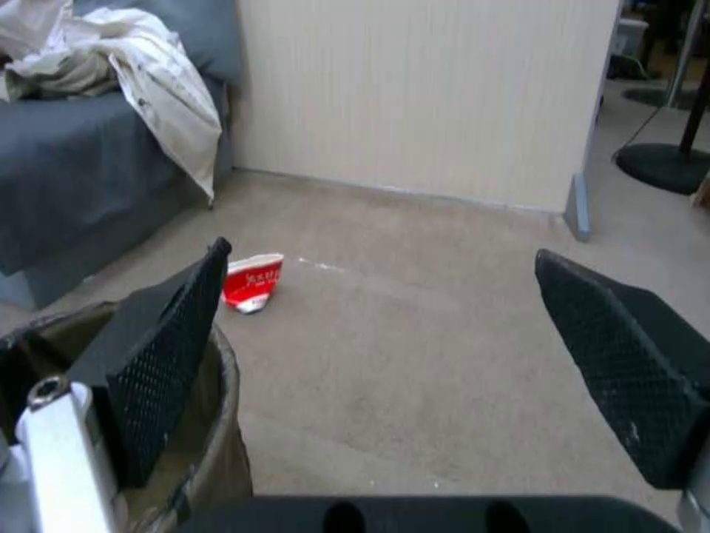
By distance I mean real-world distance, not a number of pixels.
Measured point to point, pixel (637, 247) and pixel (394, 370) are 83.4 cm apart.
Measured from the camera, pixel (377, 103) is 119.1 cm away.
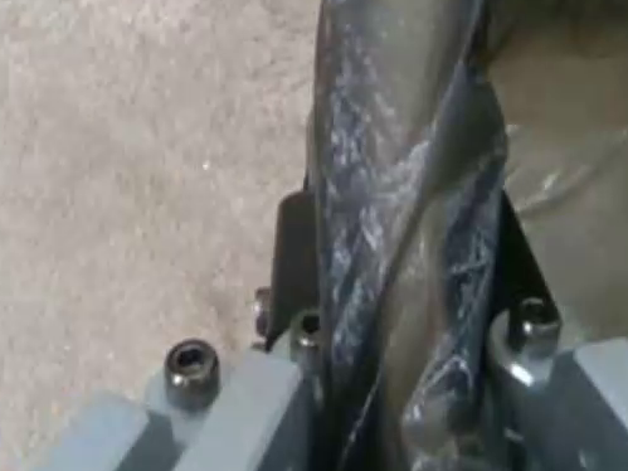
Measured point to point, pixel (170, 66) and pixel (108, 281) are 9.2 cm apart.
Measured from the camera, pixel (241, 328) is 30.4 cm away.
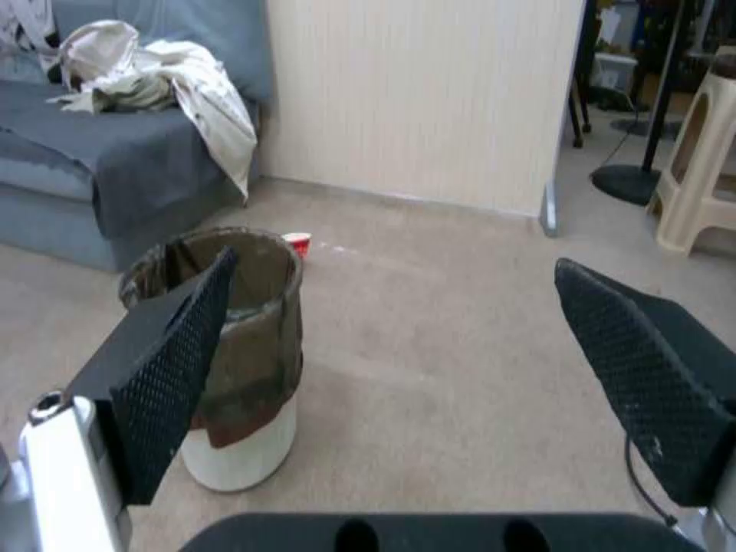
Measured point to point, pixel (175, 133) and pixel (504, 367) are 105.8 cm apart.
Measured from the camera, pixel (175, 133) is 113.2 cm away.
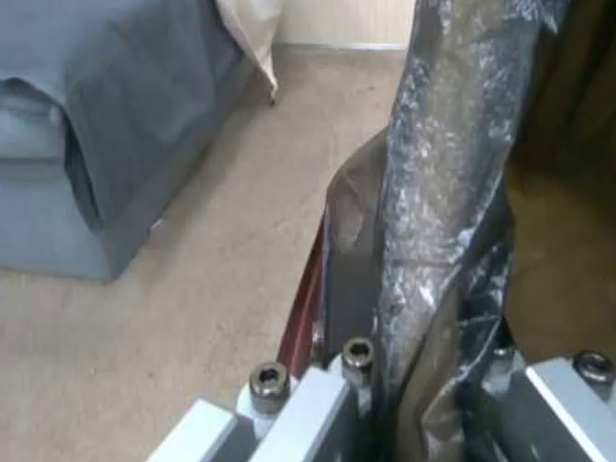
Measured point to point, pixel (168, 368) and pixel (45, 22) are 35.2 cm apart.
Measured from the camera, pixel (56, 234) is 64.3 cm away.
